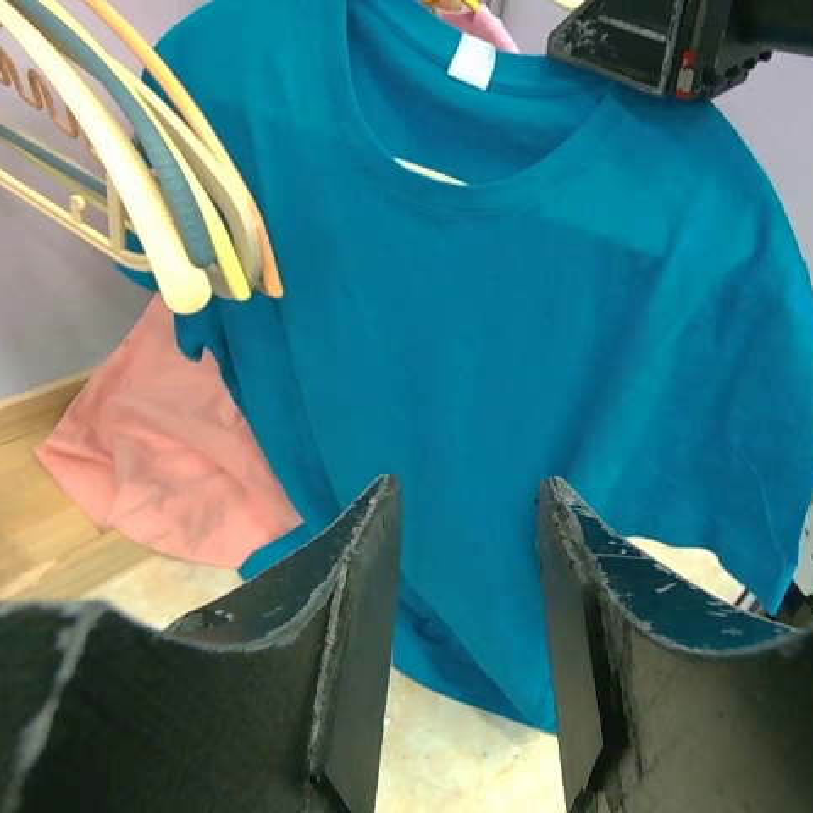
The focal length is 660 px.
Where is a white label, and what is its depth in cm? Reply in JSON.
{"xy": [471, 66], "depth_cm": 36.9}
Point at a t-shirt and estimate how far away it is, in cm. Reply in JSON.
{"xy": [588, 314], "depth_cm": 37.7}
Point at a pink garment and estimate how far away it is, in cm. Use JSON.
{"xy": [156, 453], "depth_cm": 69.7}
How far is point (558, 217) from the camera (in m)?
0.360
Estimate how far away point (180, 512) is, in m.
0.638
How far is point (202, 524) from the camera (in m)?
0.649
